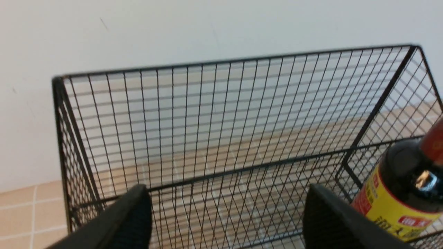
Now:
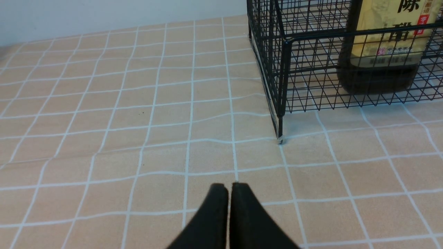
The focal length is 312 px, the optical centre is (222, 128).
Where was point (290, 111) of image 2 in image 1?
out of view
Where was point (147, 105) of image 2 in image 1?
out of view
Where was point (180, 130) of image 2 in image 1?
out of view
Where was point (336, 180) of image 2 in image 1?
out of view
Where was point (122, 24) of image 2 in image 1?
out of view
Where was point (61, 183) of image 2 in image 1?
out of view
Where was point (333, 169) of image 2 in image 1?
out of view
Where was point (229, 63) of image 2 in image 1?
out of view
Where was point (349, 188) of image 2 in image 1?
out of view
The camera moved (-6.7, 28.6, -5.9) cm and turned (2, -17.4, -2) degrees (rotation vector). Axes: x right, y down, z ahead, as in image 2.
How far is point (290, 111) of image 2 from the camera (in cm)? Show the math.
Same point in image 1: out of view, so can't triangulate
Depth ~ 35.7 cm
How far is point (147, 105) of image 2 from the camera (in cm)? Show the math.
Same point in image 1: out of view, so can't triangulate
Depth ~ 39.2 cm
